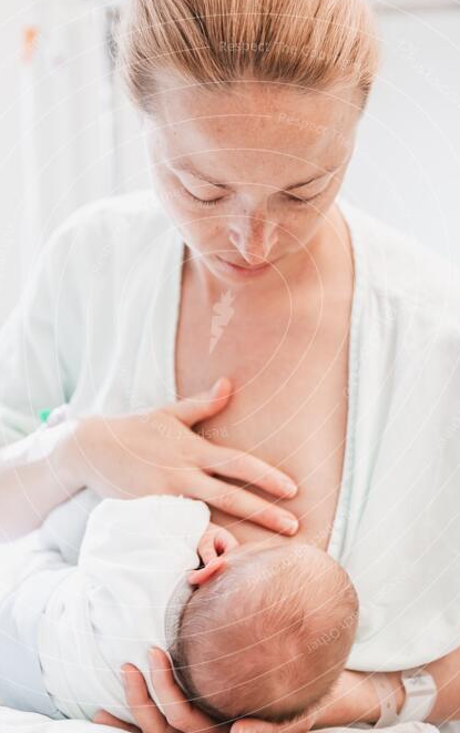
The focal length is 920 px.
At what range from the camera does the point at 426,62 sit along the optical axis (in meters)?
0.66

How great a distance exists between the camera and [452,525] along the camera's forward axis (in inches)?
26.2

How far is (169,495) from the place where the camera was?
67cm

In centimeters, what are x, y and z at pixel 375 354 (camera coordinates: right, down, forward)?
(11, -1, 67)

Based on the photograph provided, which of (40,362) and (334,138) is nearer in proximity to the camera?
(334,138)

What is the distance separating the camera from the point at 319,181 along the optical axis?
0.61m

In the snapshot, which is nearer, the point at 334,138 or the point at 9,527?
the point at 334,138

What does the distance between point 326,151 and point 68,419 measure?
0.93 ft

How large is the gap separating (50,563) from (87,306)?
20 centimetres

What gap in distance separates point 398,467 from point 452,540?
0.07 meters

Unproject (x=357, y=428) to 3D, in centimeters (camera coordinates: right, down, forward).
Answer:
(9, 4, 66)

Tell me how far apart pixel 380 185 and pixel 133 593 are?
345 millimetres

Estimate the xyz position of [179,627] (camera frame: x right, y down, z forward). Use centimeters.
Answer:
(-4, 18, 65)

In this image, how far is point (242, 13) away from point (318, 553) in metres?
0.36

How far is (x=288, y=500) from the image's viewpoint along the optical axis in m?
0.67

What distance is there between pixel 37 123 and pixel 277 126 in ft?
0.73

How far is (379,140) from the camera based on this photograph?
66 cm

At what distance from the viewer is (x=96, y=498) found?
0.69m

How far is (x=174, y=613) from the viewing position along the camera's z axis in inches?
25.6

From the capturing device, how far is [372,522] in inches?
26.0
